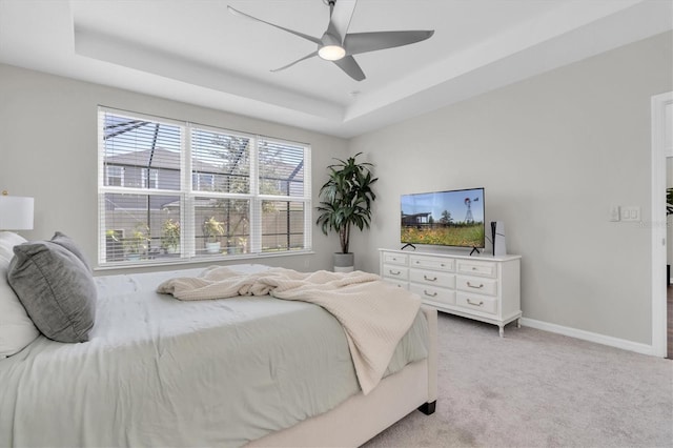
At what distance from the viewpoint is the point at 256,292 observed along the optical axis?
1.77 meters

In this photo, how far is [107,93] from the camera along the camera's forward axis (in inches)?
136

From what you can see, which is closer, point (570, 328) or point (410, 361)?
point (410, 361)

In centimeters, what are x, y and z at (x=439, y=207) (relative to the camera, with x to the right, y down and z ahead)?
(125, -20, 384)

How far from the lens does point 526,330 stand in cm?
322

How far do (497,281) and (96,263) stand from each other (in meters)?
4.19

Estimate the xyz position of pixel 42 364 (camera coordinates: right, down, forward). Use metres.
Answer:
(-0.90, 0.43, 0.96)

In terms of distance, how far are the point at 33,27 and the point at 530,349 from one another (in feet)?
15.6

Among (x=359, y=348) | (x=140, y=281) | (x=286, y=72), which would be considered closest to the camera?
(x=359, y=348)

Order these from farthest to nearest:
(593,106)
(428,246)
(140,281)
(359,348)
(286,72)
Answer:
(428,246)
(286,72)
(593,106)
(140,281)
(359,348)

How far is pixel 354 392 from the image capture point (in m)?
1.44

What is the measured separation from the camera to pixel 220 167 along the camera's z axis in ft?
14.2

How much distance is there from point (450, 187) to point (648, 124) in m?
1.87

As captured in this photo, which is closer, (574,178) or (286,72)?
(574,178)

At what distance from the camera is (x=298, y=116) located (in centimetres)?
439

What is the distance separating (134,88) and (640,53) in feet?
16.1

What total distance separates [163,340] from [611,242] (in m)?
3.54

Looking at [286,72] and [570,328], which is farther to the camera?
[286,72]

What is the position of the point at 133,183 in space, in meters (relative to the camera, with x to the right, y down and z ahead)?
(-2.38, -0.47, 3.69)

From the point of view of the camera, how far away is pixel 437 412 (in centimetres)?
182

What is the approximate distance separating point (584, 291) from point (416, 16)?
9.64 ft

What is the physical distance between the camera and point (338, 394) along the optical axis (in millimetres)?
1364

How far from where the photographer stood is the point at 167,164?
3910 mm
